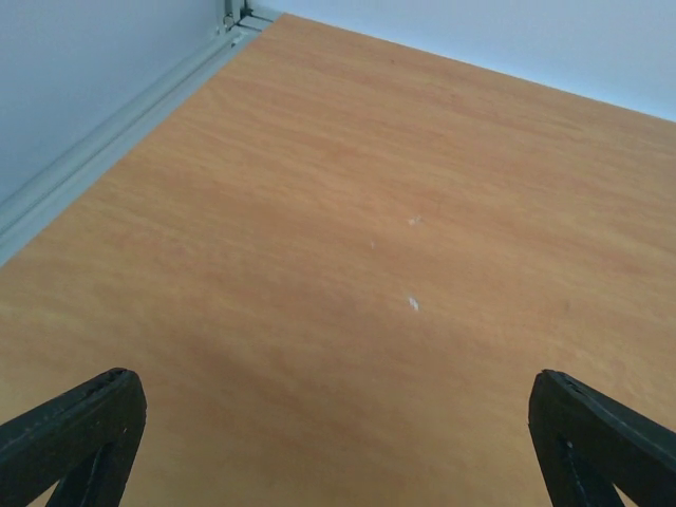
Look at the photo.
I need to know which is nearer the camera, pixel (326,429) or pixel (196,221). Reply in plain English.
Weighing pixel (326,429) against pixel (196,221) for camera distance, the nearer is pixel (326,429).
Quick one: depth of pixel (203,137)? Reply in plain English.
The depth at pixel (203,137) is 28.8 cm.
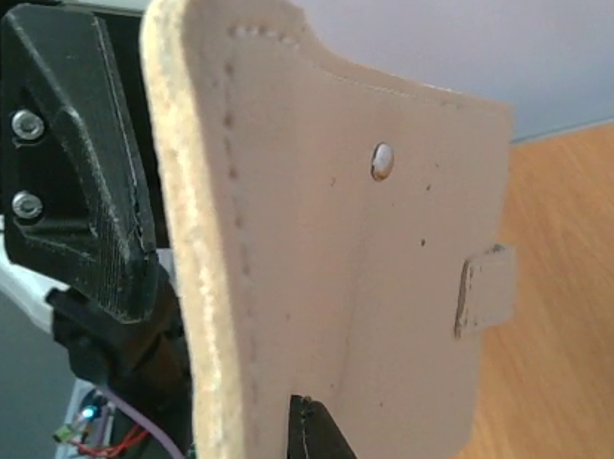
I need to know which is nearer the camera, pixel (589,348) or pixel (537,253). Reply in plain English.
Weighing pixel (589,348) against pixel (537,253) for camera distance, the nearer is pixel (589,348).
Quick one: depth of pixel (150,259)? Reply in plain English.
The depth at pixel (150,259) is 10.3 cm.
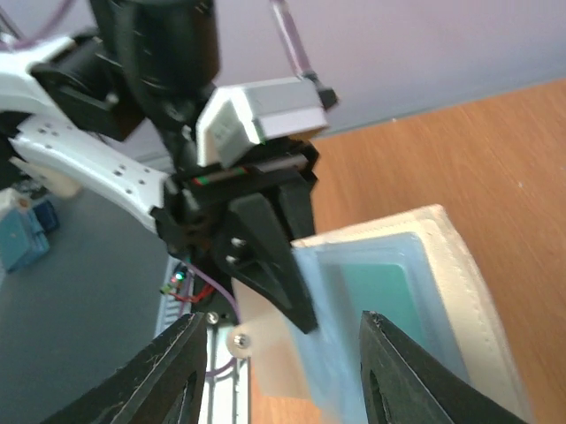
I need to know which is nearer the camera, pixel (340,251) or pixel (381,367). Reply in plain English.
Weighing pixel (340,251) against pixel (381,367) for camera distance, the nearer is pixel (381,367).
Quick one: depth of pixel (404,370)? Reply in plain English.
The depth at pixel (404,370) is 6.5 cm.
